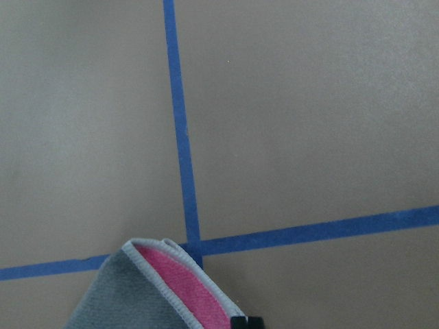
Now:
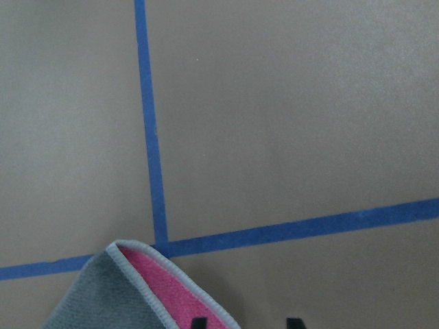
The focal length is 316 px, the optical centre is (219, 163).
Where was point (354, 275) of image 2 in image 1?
[392, 276]
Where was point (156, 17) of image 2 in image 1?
[185, 19]
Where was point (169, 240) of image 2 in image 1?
[201, 239]
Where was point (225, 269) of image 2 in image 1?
[259, 268]
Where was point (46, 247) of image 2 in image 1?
[77, 245]
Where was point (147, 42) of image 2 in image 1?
[176, 43]
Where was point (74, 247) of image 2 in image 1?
[105, 245]
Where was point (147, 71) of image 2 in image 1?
[177, 72]
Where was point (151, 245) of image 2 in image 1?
[182, 244]
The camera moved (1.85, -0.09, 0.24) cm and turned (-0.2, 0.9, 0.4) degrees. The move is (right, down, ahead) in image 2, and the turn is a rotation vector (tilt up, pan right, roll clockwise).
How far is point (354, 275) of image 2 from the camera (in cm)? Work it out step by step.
Match in image 1: (392, 276)
Lens distortion: small
Corrected for the turn = (392, 276) rotated by (0.2, -0.9, -0.4) degrees = (386, 273)
Shift in x = 386 - 354 = 32 px
Pixels from centre = 386 - 219 = 167 px
Depth = (focal length × move right - pixels from centre × move ahead) / shift = (316 × 1.85 - 167 × 0.24) / 32 = (584.6 - 40.08) / 32 = 544.52 / 32 = 17.0 cm
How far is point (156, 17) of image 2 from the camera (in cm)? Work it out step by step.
Match in image 1: (185, 19)
Lens distortion: small
Corrected for the turn = (185, 19) rotated by (0.2, -0.9, -0.4) degrees = (179, 18)
Shift in x = 179 - 156 = 23 px
Pixels from centre = 179 - 219 = -40 px
Depth = (focal length × move right - pixels from centre × move ahead) / shift = (316 × 1.85 - (-40) × 0.24) / 23 = (584.6 - (-9.6)) / 23 = 594.2 / 23 = 25.8 cm
